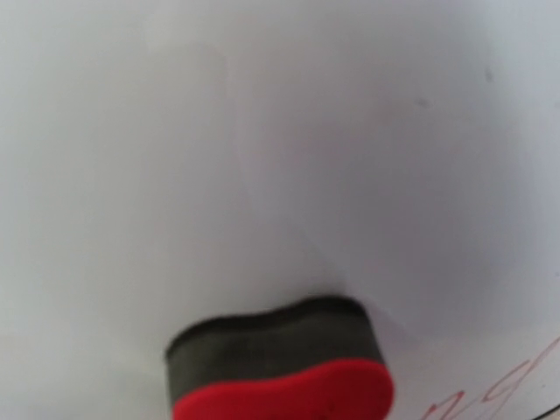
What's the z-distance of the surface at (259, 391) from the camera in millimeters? 67
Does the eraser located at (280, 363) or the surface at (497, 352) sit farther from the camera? surface at (497, 352)
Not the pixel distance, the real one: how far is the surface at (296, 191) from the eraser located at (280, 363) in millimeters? 28
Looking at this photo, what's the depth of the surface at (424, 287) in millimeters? 94
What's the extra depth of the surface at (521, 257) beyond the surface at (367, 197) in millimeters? 27
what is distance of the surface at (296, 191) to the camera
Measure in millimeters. 69
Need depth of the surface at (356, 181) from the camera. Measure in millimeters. 71
